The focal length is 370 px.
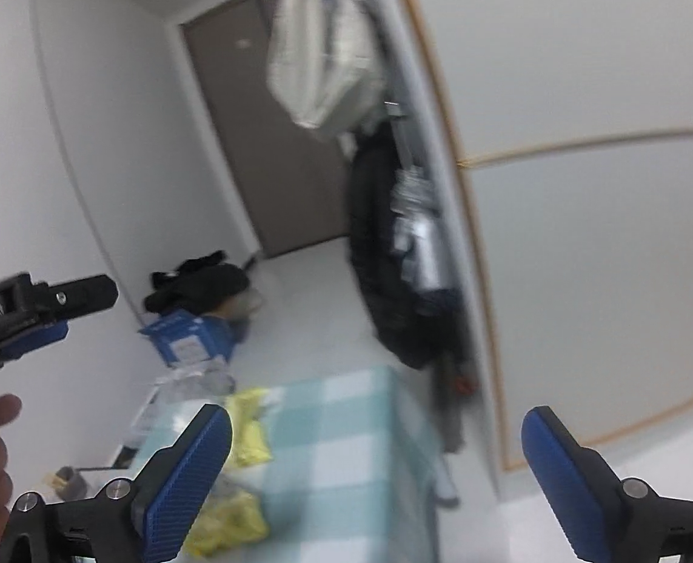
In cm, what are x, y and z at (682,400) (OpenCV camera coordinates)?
(70.7, 24.3, 51.8)

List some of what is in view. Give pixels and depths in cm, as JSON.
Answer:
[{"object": "table", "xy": [345, 463], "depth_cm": 40.7}]

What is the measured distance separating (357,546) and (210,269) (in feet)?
4.927

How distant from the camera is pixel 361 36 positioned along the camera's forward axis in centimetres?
48.5

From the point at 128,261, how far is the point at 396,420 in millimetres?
1529

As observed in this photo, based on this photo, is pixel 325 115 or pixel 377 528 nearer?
pixel 377 528

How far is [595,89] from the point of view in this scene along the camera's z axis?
1.057 feet

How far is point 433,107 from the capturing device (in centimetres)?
36.3

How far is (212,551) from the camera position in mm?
334

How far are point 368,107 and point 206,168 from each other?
2.270 m

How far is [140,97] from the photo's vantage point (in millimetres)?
1804

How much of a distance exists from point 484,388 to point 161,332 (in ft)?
4.672

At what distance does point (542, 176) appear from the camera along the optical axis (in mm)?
379

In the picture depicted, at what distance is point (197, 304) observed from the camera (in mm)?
1477

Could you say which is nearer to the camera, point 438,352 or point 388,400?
point 388,400

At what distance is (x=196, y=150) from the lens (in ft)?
7.779

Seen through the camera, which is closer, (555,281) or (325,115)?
(555,281)

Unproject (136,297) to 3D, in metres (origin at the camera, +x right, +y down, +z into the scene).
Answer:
(-0.960, 0.061, 1.515)
